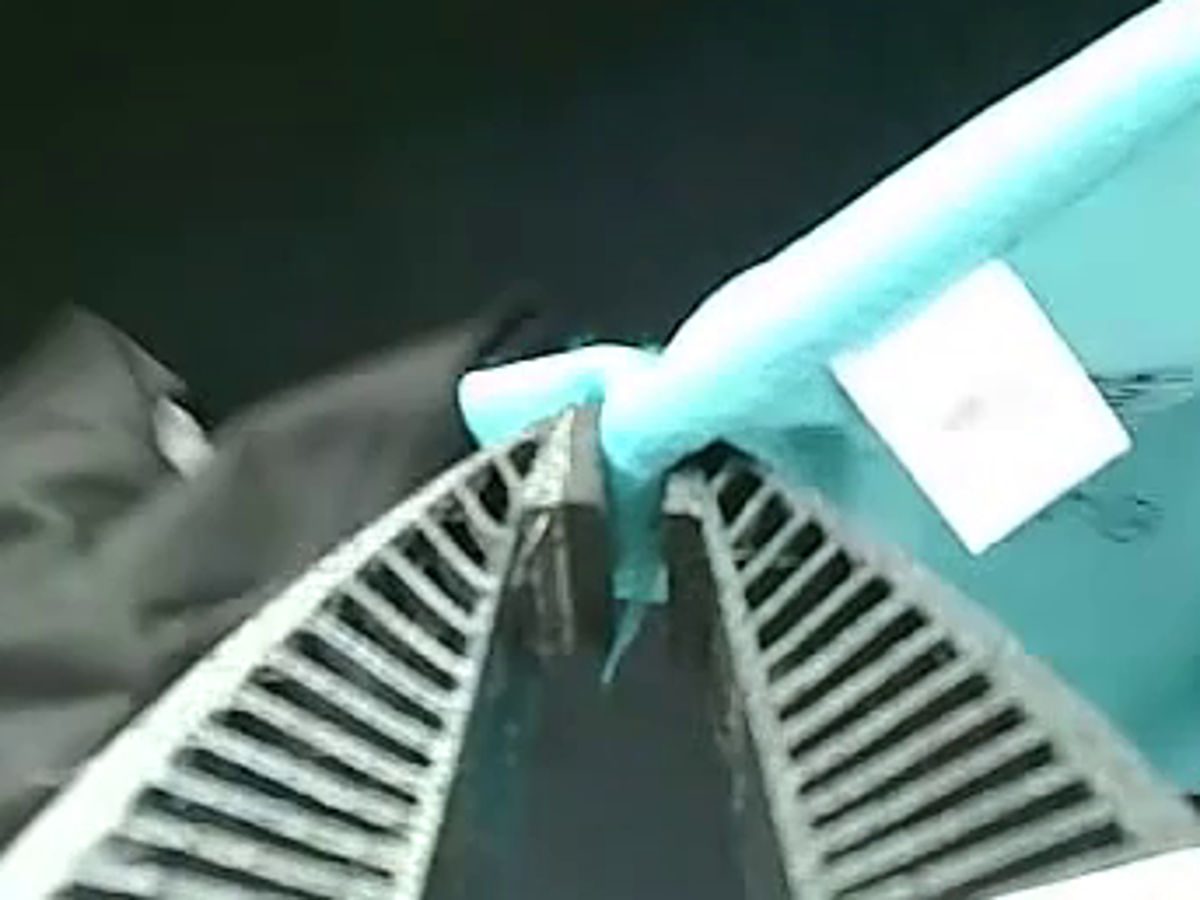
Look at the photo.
Q1. What is the depth value of the white label?
A1. 129 mm

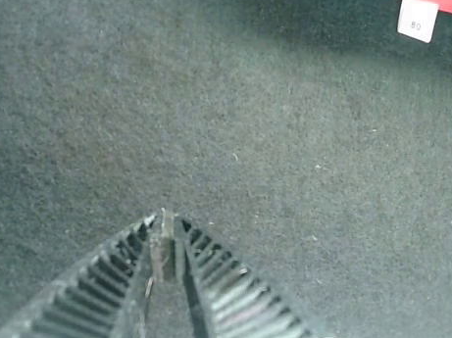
Q2. What is the depth value of the small white tag?
A2. 179 mm

